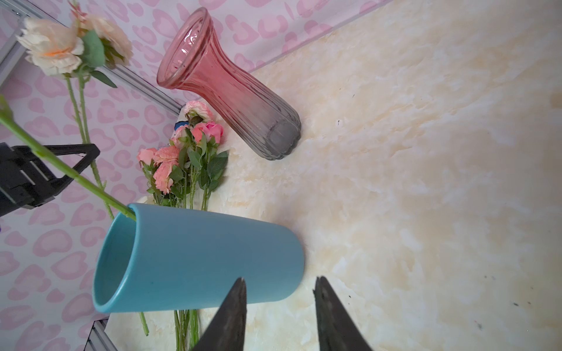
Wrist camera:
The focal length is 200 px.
To close the sideways distance to the pink vase near (x=196, y=68), should the arm shift left or right as seen by the wrist camera? left
When a scanner sweeps this picture from top to bottom, does it reach the blue vase near (x=172, y=260) later than the white rose near (x=53, y=44)? yes
Flicking between left and right images of a stereo camera here, which would appear to jump more: the white rose near (x=53, y=44) or the blue vase near (x=172, y=260)? the blue vase
If a reach ended at the white rose near (x=53, y=44) instead of the blue vase near (x=172, y=260), which way must the arm go to fix it, right or left? right
If you slide a card upward over the picture from the bottom, which of the blue vase near (x=172, y=260) or the white rose near (x=53, y=44) disappears sooner? the blue vase
If this photo were mirrored by mistake, on which side of the white rose near (x=53, y=44) would the pink vase near (x=196, y=68) appear, right or left? left
